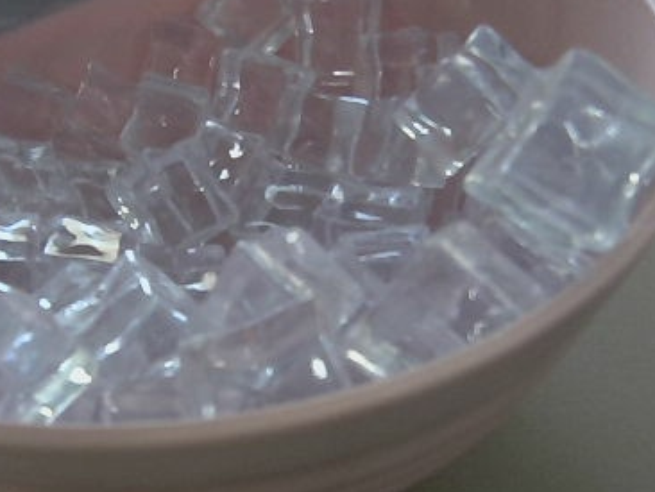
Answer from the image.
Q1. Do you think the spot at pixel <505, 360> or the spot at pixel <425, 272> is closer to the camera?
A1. Going with the spot at pixel <505, 360>.

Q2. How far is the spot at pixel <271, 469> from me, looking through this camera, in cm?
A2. That's 11.3 centimeters.

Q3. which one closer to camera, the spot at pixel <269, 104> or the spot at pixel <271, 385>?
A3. Going with the spot at pixel <271, 385>.

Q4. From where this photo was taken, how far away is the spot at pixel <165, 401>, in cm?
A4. The spot at pixel <165, 401> sits about 12.8 centimeters away.

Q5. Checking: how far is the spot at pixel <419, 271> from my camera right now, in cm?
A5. Close to 14.2 centimeters.

